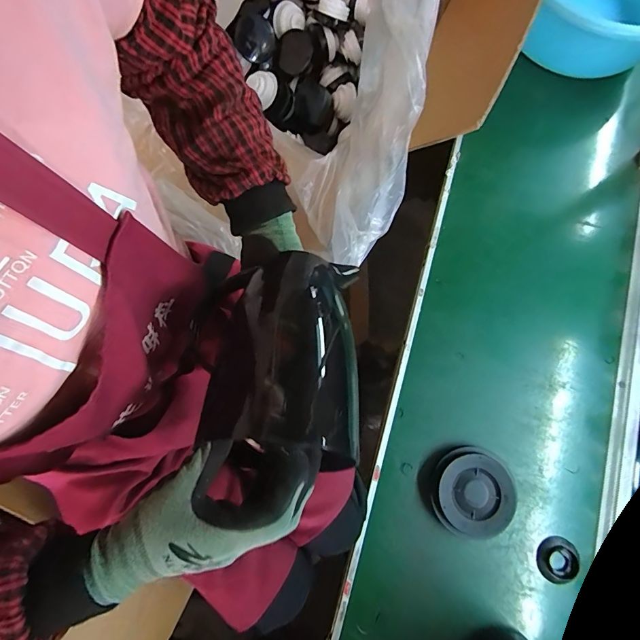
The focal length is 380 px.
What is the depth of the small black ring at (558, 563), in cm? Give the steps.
Endpoints: (557, 536), (557, 584)
Actual span ≈ 6.5 cm
Span in pixels = 584 − 536 = 48 px
Depth = focal length × actual span / span in pixels = 380 × 6.5 / 48 = 51.5 cm
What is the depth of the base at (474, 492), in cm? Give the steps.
Endpoints: (473, 446), (473, 539)
Actual span ≈ 13.1 cm
Span in pixels = 539 − 446 = 93 px
Depth = focal length × actual span / span in pixels = 380 × 13.1 / 93 = 53.5 cm
